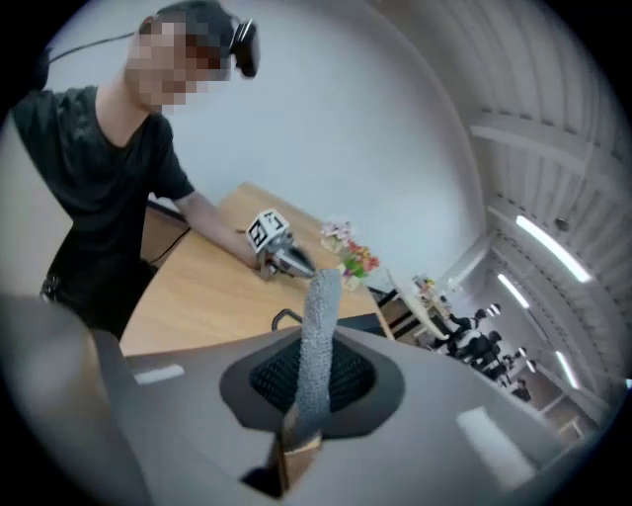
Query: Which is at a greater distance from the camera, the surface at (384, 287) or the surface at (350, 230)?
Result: the surface at (384, 287)
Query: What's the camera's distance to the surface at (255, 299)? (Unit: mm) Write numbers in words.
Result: three hundred eighty-seven millimetres
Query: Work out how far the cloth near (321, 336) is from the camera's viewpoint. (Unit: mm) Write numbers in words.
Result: seventy-six millimetres
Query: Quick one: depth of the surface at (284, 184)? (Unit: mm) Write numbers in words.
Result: one thousand three hundred forty-four millimetres
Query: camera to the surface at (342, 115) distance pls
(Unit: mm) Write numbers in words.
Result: one thousand twenty-nine millimetres
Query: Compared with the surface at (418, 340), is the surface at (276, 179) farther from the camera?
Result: nope
